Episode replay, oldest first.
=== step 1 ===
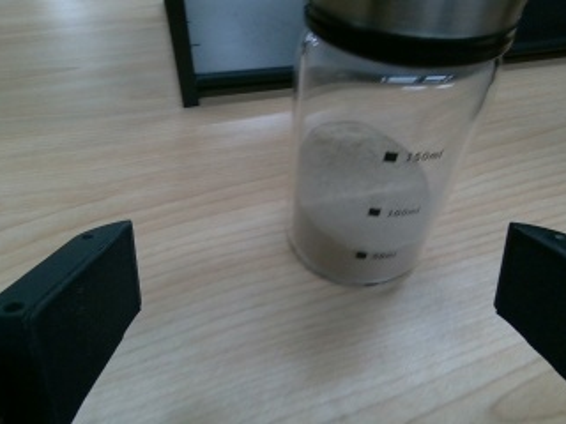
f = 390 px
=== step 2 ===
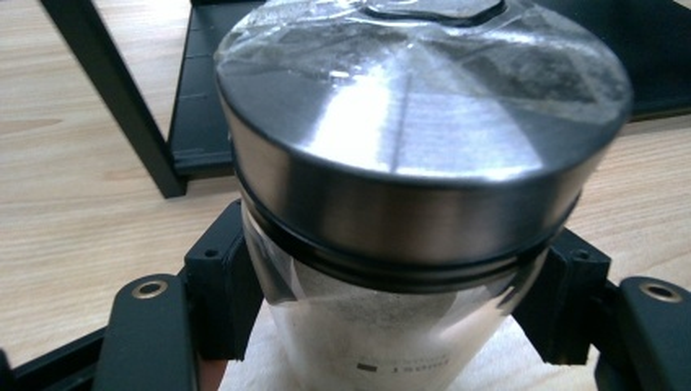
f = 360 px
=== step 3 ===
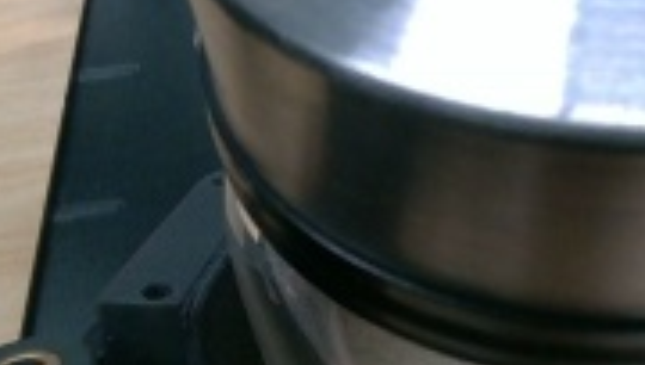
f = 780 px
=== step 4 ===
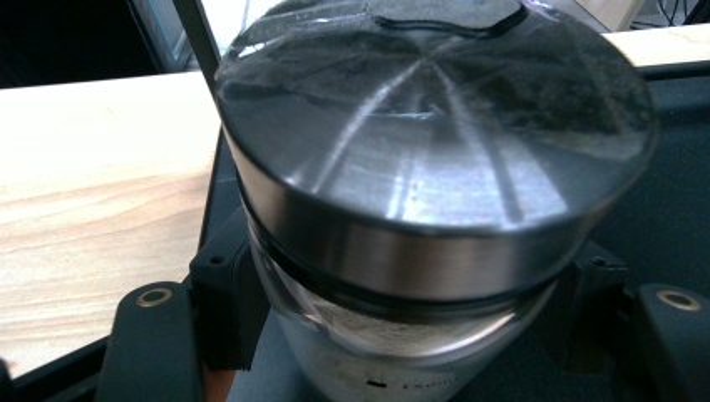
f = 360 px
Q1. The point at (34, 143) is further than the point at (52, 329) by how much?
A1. 7 cm.

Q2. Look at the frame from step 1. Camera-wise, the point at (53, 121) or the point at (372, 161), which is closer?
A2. The point at (372, 161).

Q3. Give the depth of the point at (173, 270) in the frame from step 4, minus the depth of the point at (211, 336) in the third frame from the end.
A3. 9 cm.

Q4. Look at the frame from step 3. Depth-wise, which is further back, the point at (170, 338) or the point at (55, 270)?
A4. The point at (55, 270).

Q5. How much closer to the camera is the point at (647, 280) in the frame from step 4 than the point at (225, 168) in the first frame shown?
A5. 6 cm.

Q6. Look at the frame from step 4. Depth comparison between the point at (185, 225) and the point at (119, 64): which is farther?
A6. The point at (119, 64).

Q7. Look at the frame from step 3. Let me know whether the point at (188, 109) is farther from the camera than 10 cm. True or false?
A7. True.

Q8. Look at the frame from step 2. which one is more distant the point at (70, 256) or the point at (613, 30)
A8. The point at (613, 30).

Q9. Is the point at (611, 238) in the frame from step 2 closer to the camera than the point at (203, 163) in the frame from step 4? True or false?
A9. True.

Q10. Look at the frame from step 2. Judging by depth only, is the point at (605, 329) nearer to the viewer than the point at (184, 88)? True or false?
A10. True.

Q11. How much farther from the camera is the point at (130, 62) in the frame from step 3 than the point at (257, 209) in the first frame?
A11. 5 cm.

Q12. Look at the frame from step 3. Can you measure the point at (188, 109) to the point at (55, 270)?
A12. 5 cm.

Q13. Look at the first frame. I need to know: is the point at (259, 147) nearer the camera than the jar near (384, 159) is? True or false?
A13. False.

